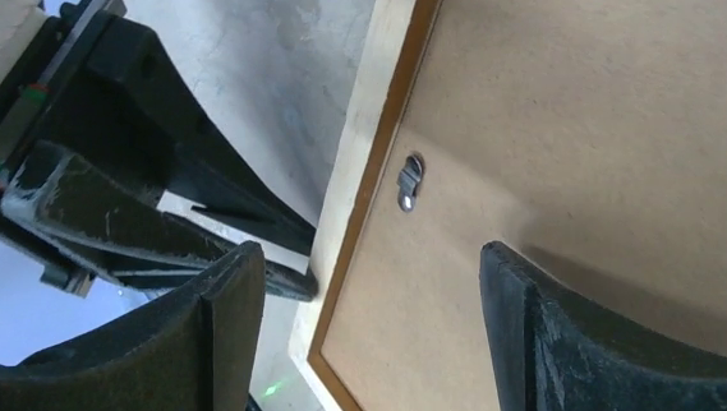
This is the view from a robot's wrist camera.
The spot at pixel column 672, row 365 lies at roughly 68 millimetres from the camera.
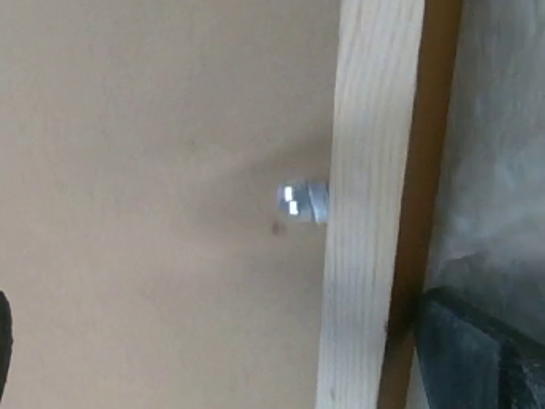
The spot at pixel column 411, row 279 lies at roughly 149 millimetres from the camera.
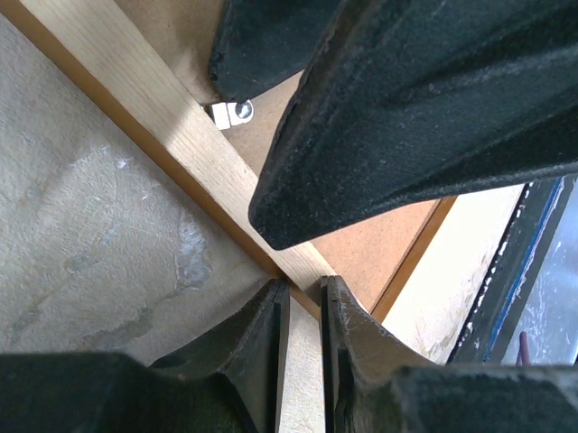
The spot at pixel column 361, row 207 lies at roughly 73 millimetres from the camera.
